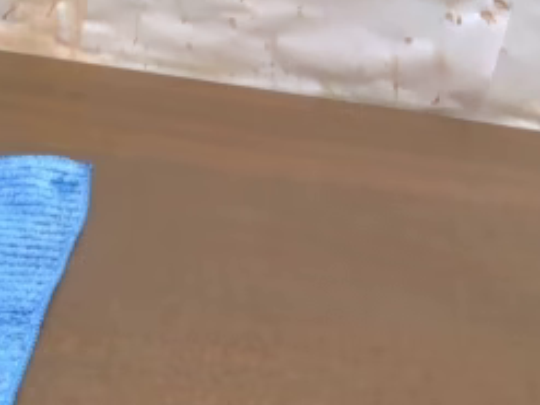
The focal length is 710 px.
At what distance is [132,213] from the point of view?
42.9 centimetres

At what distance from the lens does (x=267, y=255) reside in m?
0.419

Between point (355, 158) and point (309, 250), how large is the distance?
0.436 ft

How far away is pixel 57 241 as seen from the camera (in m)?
0.390

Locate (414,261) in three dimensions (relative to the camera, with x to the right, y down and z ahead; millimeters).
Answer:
(89, 36, 440)

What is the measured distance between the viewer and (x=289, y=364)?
34.7 cm

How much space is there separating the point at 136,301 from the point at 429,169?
27.6 cm

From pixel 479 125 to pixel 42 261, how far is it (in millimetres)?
421

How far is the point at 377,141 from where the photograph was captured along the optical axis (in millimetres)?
574

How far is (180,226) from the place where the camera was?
1.401 ft

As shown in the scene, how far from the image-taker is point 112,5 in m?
0.583

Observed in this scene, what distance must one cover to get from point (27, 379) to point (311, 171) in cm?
26.1

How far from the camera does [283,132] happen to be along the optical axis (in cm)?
55.9

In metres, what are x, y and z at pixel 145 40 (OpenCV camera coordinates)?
(-0.106, -0.138, 0.600)

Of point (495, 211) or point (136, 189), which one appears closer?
point (136, 189)

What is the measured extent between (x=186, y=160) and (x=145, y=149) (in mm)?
30

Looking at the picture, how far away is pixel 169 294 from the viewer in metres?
0.375

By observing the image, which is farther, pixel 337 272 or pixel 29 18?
pixel 29 18

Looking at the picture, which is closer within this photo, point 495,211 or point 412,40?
point 495,211

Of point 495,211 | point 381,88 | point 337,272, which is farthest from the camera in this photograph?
point 381,88

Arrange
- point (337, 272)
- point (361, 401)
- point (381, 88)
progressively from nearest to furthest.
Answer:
1. point (361, 401)
2. point (337, 272)
3. point (381, 88)

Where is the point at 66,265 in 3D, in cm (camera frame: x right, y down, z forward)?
(-10.7, 3.3, 37.9)
